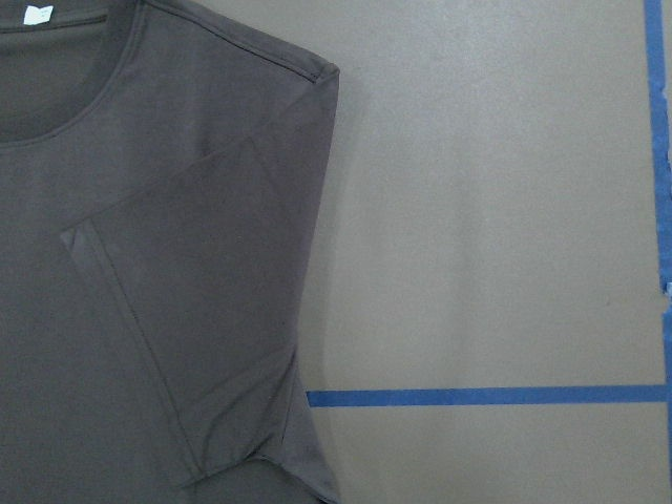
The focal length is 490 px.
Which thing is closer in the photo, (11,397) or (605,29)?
(605,29)

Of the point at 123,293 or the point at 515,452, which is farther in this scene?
the point at 123,293

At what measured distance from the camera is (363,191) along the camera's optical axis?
11.69 inches

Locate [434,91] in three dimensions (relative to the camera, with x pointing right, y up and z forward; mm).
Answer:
(59, 97, 296)

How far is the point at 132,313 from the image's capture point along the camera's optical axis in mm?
305

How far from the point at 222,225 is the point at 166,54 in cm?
11.7

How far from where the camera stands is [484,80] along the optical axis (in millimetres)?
293

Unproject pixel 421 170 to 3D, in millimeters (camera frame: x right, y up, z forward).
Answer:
(51, 48, 294)

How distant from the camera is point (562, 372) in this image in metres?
0.282

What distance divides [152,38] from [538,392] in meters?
0.323

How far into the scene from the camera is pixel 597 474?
0.913 feet

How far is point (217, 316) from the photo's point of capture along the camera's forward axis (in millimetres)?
299

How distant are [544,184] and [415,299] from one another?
10.2cm

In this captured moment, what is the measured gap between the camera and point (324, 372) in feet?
0.967

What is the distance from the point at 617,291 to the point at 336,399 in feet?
0.579

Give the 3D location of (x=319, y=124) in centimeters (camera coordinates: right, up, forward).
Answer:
(-1.1, 7.8, 30.1)

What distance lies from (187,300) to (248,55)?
0.159 meters

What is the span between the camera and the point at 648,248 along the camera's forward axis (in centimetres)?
28.0

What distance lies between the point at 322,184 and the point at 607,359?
0.643 feet

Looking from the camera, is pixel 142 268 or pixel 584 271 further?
pixel 142 268

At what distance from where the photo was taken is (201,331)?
0.983 ft
